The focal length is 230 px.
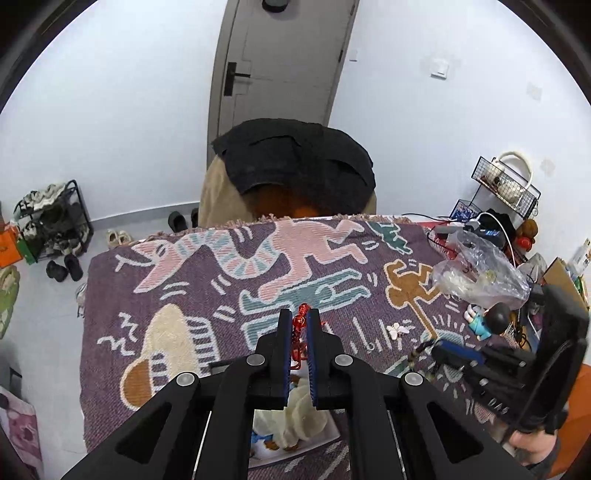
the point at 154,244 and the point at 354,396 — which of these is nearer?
the point at 354,396

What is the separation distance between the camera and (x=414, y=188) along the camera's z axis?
3.288ft

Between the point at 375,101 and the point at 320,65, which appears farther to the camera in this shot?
the point at 320,65

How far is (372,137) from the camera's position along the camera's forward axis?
117.8 centimetres

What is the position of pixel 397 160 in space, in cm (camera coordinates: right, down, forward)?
(53.5, -51.7, 106.1)

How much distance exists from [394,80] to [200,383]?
1427 millimetres

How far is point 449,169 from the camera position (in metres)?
0.794

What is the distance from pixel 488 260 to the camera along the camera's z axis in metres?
0.401

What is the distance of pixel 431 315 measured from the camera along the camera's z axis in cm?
36.4

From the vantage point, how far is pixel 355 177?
24.18 inches

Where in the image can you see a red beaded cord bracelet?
[297,334]

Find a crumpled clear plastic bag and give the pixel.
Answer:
[480, 277]

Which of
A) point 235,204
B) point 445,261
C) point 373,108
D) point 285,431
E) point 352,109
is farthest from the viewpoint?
point 352,109

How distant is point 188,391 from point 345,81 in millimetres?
1770

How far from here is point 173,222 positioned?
1.386m

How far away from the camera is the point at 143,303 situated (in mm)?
274

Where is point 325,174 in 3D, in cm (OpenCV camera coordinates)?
(7.9, -22.9, 59.9)

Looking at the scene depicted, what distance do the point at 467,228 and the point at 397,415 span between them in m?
0.593

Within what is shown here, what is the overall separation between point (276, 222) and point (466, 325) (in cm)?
44.0
